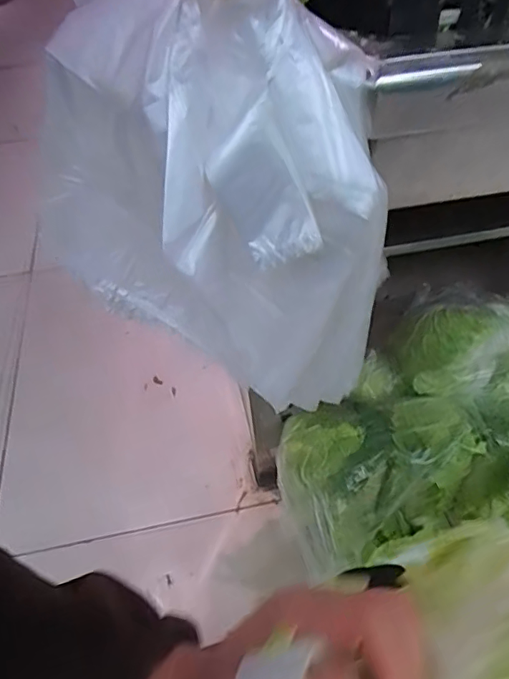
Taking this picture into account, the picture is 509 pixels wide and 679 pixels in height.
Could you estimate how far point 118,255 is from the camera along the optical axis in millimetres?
622

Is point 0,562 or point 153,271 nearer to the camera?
point 0,562

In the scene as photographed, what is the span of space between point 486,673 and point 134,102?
434 mm

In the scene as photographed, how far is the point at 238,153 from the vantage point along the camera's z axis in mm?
398

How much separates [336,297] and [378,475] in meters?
0.418

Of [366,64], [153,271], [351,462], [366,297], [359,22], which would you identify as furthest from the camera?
[351,462]

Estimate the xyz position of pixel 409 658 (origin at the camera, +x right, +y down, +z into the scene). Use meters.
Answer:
(0.063, 0.130, 0.222)

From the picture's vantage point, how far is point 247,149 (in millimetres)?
394

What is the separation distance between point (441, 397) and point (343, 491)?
0.744 feet

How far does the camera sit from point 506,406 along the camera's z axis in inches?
32.58

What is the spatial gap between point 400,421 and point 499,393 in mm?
185

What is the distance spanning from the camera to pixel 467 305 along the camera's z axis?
35.84 inches

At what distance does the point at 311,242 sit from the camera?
0.406 m

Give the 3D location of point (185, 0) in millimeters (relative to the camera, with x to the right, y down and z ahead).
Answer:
(-46, -226, 364)

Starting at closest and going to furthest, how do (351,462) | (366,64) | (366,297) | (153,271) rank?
(366,64) → (366,297) → (153,271) → (351,462)

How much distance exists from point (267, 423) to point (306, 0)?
0.671m

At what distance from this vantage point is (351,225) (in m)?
0.414

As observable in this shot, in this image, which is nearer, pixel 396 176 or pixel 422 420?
pixel 396 176

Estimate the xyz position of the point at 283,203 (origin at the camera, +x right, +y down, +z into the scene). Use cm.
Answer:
(2.2, -10.0, 40.3)

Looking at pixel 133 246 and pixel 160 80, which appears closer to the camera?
pixel 160 80

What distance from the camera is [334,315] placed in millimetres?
487

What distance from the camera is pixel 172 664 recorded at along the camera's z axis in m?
0.288

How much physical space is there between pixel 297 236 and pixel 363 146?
0.079m
